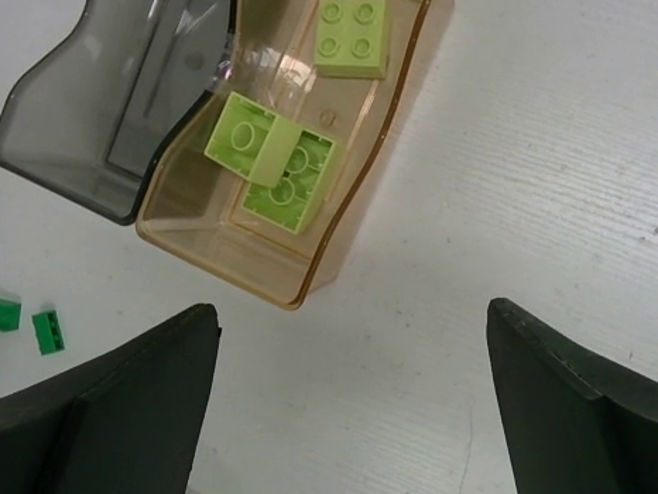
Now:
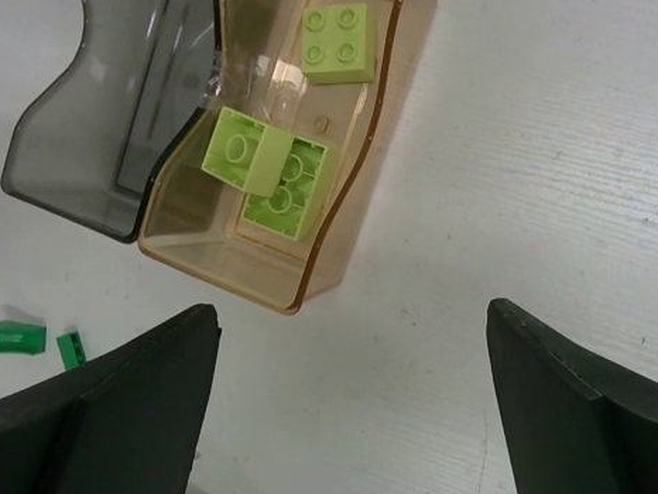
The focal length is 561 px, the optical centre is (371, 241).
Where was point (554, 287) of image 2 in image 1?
[548, 297]
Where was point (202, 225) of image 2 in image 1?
[197, 210]
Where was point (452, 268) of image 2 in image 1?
[449, 272]
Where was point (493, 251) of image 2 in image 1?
[491, 259]
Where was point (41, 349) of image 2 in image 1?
[14, 326]
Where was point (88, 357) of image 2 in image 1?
[65, 339]
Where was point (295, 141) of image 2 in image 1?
[303, 133]
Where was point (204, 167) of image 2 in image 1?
[207, 152]
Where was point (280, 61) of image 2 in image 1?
[289, 49]
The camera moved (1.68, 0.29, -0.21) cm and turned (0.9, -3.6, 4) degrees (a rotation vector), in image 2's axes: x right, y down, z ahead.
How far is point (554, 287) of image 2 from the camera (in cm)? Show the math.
In image 1: (548, 297)
Lens distortion: small
With the camera's turn undone = (548, 297) rotated by (-0.9, 3.6, -4) degrees = (592, 293)
Parallax in x = 592 - 554 = 38 px
Pixels from centre = 592 - 371 = 221 px
Depth = (focal length * move right - pixels from centre * move ahead) / parallax = (561 * 1.68 - 221 * (-0.21)) / 38 = (942.48 - (-46.41)) / 38 = 988.89 / 38 = 26.0 cm
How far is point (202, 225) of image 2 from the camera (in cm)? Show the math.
In image 1: (197, 210)
Lens distortion: small
With the camera's turn undone = (197, 210) rotated by (-0.9, 3.6, -4) degrees = (234, 230)
Parallax in x = 234 - 202 = 32 px
Pixels from centre = 234 - 371 = -137 px
Depth = (focal length * move right - pixels from centre * move ahead) / parallax = (561 * 1.68 - (-137) * (-0.21)) / 32 = (942.48 - 28.77) / 32 = 913.71 / 32 = 28.6 cm
